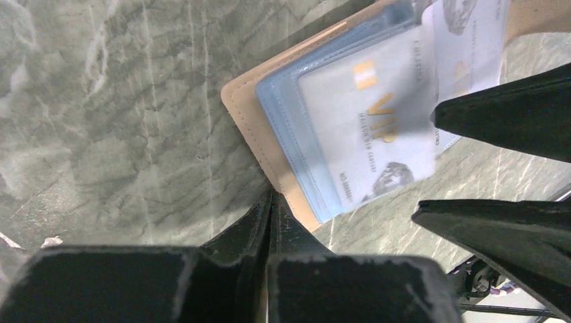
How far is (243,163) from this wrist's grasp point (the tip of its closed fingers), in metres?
0.026

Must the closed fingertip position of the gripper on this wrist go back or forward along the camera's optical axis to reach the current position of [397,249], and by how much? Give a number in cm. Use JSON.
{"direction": "forward", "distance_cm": 8.9}

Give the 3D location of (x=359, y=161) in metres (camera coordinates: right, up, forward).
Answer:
(0.037, 0.001, 0.144)

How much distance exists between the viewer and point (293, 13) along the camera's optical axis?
0.114 m

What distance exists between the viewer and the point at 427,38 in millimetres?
120

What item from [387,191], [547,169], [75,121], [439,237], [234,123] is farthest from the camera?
[547,169]

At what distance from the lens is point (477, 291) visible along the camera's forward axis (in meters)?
0.348

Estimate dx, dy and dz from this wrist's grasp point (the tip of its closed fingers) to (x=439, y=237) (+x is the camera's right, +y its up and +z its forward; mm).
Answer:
(145, -49, 110)

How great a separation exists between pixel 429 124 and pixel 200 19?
11.4 centimetres

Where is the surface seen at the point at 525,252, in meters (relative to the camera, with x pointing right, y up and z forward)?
(0.081, -0.030, 0.097)

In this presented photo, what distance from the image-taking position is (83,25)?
3.48 inches

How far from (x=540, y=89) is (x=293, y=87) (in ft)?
0.307

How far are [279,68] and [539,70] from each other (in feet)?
0.671

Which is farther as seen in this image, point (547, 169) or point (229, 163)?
point (547, 169)

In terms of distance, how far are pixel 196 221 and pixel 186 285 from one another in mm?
115

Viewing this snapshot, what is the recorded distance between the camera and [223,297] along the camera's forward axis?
4.7 cm

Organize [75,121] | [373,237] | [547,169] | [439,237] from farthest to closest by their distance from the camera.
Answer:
[547,169], [439,237], [373,237], [75,121]

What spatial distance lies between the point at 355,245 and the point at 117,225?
0.153 metres

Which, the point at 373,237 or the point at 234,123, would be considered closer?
the point at 234,123

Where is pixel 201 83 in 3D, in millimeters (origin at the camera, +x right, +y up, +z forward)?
(-32, 31, 111)

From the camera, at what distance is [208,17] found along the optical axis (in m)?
0.102

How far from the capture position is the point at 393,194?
0.198 metres

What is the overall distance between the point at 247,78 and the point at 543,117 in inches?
4.74

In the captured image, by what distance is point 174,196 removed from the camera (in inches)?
5.09

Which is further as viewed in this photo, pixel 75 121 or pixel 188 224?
pixel 188 224

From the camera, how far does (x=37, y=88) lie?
0.298ft

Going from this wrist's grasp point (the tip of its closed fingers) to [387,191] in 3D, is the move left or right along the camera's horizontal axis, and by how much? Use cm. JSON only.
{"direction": "right", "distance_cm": 6.3}
